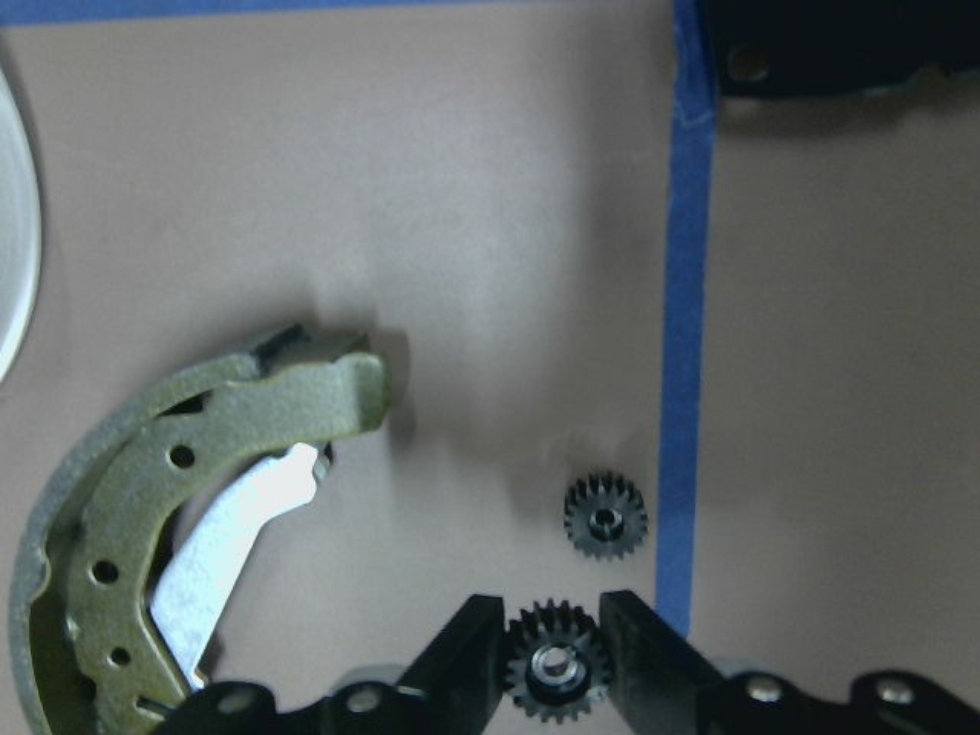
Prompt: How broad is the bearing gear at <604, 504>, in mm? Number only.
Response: 21

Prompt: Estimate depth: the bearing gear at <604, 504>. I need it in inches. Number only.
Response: 7.3

